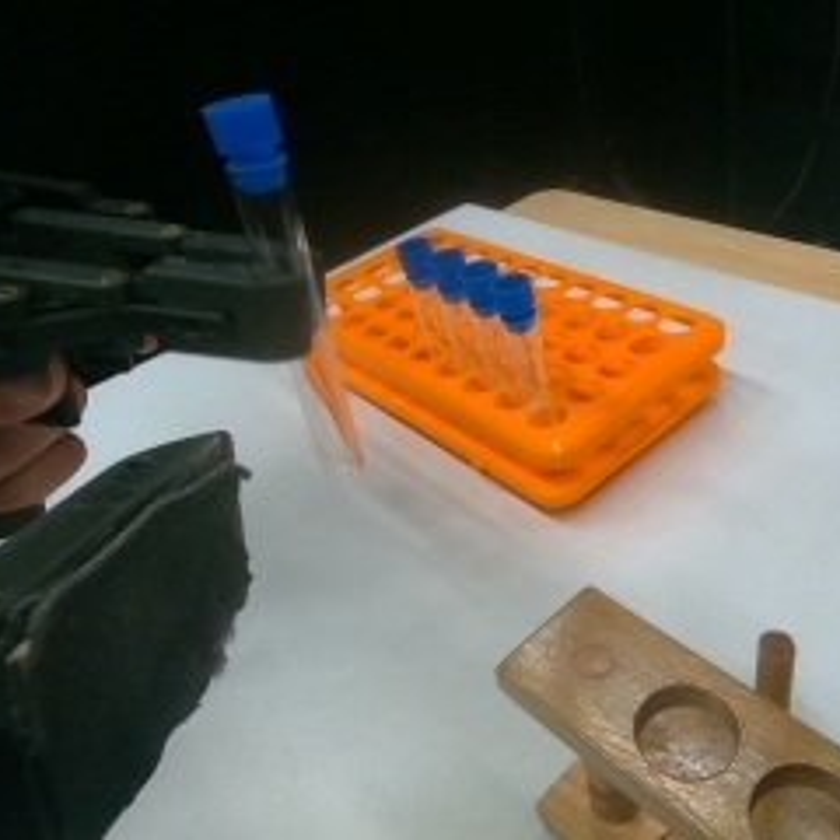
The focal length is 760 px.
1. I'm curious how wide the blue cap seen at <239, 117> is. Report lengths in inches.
0.6 in.
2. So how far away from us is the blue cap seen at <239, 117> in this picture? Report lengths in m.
0.177 m.
